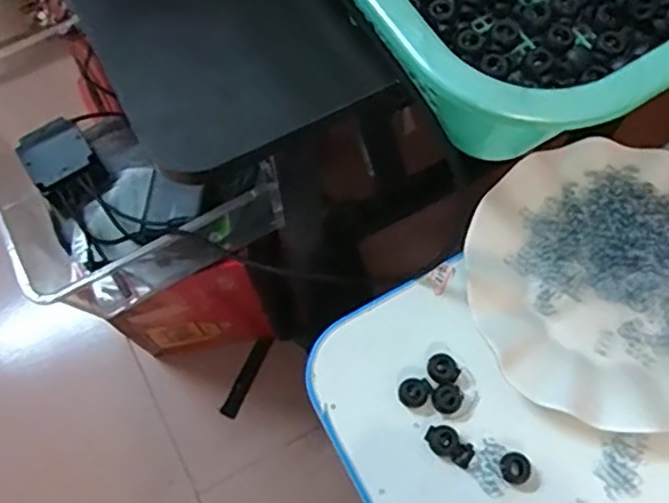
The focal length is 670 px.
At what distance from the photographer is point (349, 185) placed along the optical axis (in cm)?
60.2

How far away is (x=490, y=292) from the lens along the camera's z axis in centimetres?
41.7

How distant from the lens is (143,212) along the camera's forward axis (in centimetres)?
77.9

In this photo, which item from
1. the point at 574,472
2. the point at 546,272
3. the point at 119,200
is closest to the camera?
the point at 574,472

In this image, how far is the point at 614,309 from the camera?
1.378 ft

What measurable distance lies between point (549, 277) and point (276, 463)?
0.720 meters

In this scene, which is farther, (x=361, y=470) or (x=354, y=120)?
(x=354, y=120)

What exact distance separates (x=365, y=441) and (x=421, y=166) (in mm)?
278

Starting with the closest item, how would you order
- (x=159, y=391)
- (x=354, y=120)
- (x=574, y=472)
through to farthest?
(x=574, y=472), (x=354, y=120), (x=159, y=391)

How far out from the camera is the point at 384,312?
43.0cm

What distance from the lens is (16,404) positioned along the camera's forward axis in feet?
4.204

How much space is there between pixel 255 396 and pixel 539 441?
0.720 meters

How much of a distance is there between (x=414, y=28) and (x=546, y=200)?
21.4 cm

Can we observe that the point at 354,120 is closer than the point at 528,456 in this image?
No

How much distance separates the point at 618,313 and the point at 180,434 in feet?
2.635

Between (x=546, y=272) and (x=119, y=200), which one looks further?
(x=119, y=200)

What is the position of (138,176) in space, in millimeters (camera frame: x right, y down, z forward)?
(-239, -91, 814)

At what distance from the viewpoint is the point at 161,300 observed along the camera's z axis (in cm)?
83.4

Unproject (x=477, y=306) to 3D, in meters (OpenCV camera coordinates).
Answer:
(0.089, 0.034, 0.412)

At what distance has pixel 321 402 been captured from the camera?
0.410 metres

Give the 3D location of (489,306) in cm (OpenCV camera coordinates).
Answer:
(9.6, 3.4, 41.4)

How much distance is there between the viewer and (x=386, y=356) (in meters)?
0.421

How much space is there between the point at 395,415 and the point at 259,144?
18.2 cm
